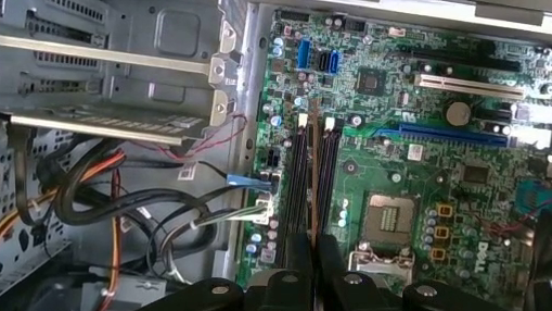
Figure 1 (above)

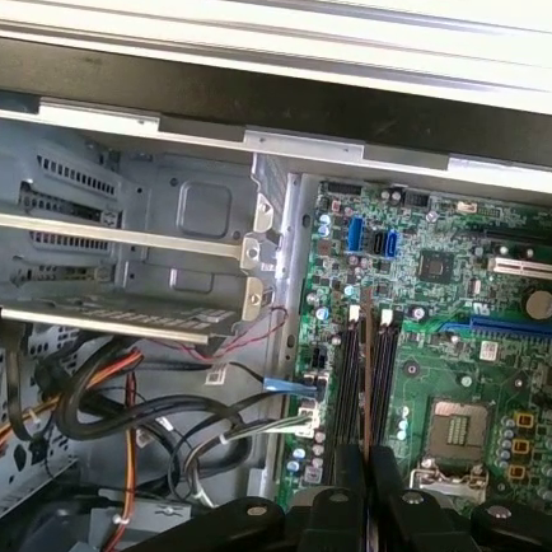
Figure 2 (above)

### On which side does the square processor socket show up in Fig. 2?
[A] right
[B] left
A

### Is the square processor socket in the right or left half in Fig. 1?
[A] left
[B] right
B

